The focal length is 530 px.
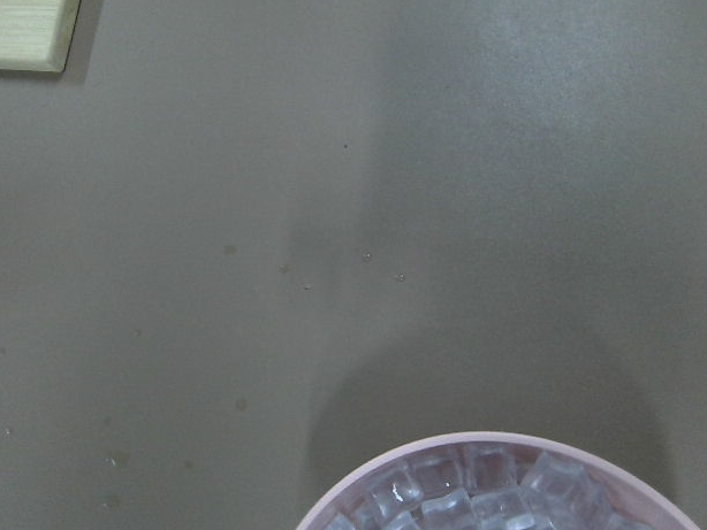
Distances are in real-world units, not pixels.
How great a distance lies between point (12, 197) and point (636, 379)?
17.41 inches

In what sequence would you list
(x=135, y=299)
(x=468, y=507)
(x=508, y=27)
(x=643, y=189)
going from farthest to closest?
(x=135, y=299), (x=508, y=27), (x=643, y=189), (x=468, y=507)

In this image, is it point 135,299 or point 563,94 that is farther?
point 135,299

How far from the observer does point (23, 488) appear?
366mm

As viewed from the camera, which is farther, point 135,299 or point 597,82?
point 135,299

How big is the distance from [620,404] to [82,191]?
381mm

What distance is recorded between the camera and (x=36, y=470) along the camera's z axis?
0.366 meters

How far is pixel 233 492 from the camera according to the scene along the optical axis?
0.336 m

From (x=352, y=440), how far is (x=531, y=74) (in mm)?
252

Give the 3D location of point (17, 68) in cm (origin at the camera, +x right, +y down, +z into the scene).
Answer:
(-25.7, -15.1, 40.5)

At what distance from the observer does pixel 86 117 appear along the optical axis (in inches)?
15.52

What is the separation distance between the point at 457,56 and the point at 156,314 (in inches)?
10.35

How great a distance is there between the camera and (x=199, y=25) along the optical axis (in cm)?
38.4

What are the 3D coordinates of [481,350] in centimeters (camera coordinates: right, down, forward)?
(7.6, 5.1, 31.6)

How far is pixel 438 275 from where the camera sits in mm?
327

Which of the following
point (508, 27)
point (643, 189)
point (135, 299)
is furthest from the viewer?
point (135, 299)

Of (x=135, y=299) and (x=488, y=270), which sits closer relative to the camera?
(x=488, y=270)

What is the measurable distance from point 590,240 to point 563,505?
5.84 inches

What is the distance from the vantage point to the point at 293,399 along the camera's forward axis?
1.102ft

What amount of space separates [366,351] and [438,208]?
9.9 cm

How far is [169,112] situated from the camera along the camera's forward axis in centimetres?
38.0

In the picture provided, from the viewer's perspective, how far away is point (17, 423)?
0.373m

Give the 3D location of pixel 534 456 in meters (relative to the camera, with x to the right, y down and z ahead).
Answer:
(0.084, 0.089, 0.246)
